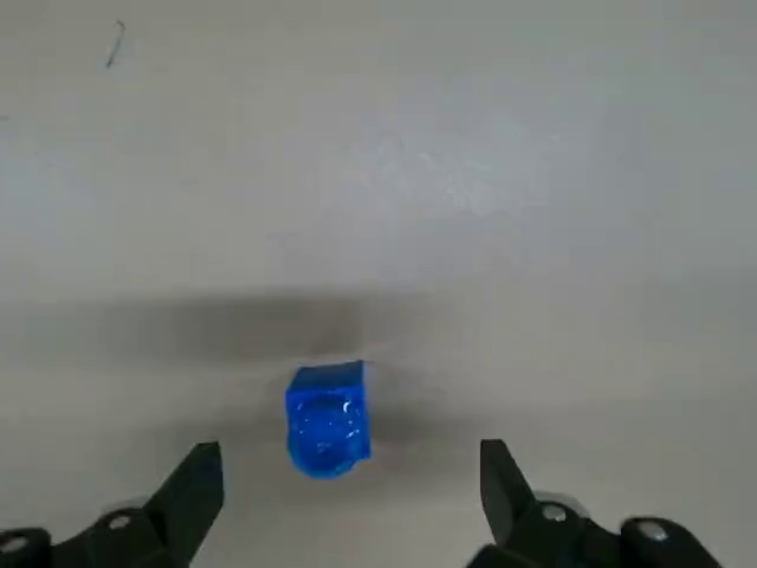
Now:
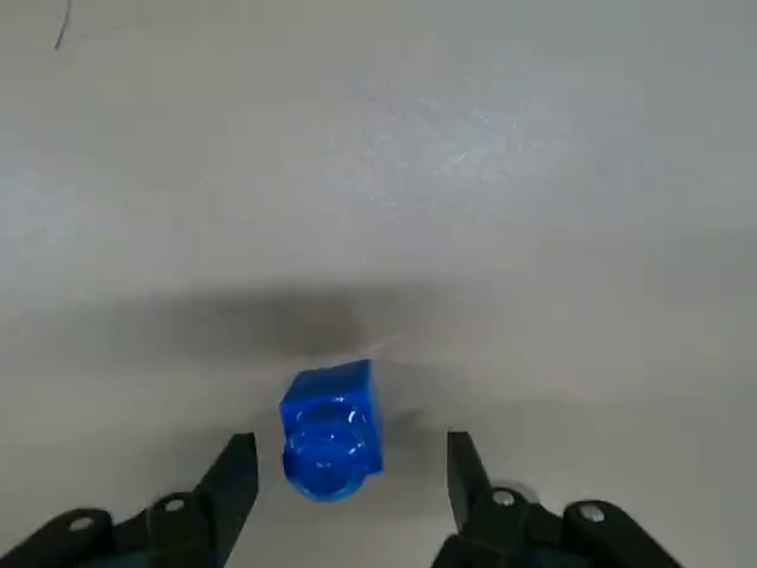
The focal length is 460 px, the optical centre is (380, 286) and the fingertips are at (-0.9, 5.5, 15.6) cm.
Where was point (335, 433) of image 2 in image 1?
[333, 420]
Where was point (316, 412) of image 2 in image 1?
[317, 402]
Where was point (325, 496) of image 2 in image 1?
[323, 473]
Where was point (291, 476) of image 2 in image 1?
[294, 454]
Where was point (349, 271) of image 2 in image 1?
[351, 281]
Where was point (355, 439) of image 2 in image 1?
[350, 427]
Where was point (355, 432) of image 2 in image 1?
[350, 421]
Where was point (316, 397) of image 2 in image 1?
[317, 389]
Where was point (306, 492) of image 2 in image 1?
[306, 469]
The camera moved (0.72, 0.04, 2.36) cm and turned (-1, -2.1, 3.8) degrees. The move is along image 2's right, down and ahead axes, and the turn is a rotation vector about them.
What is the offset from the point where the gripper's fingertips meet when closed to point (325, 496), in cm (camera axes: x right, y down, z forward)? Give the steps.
Match in image 1: (323, 473)
Lens distortion: small
Corrected for the turn = (323, 473) rotated by (1, 2.1, -3.8) degrees = (352, 466)
Shift in y = 466 - 496 = -30 px
Pixels from centre = 466 - 286 = 180 px
Depth = (focal length * move down - pixels from centre * move ahead) / shift = (460 * 0.04 - 180 * 2.36) / (-30) = (18.4 - 424.8) / (-30) = -406.4 / (-30) = 13.5 cm
Right of the camera = (x - centre x) * depth / focal length = (325 - 380) * 13.5 / 460 = -1.6 cm
Down from the camera = (y - centre y) * depth / focal length = (496 - 286) * 13.5 / 460 = 6.2 cm
From the fingertips = (right, down, depth) - fingertips = (-1.6, 6.2, 13.5) - (-0.9, 5.5, 15.6) = (-0.7, 0.7, -2.1) cm
Would the fingertips close on that exact spot? yes
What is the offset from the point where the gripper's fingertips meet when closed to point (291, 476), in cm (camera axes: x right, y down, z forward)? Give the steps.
Match in image 1: (294, 454)
Lens distortion: small
Corrected for the turn = (294, 454) rotated by (1, 2.1, -3.8) degrees = (323, 449)
Shift in x = 323 - 291 = 32 px
Pixels from centre = 323 - 380 = -57 px
Depth = (focal length * move right - pixels from centre * move ahead) / shift = (460 * 0.72 - (-57) * 2.36) / 32 = (331.2 - (-134.52)) / 32 = 465.72 / 32 = 14.6 cm
Right of the camera = (x - centre x) * depth / focal length = (291 - 380) * 14.6 / 460 = -2.8 cm
Down from the camera = (y - centre y) * depth / focal length = (476 - 286) * 14.6 / 460 = 6.0 cm
From the fingertips = (right, down, depth) - fingertips = (-2.8, 6.0, 14.6) - (-0.9, 5.5, 15.6) = (-1.9, 0.5, -1.0) cm
Would the fingertips close on that exact spot? yes
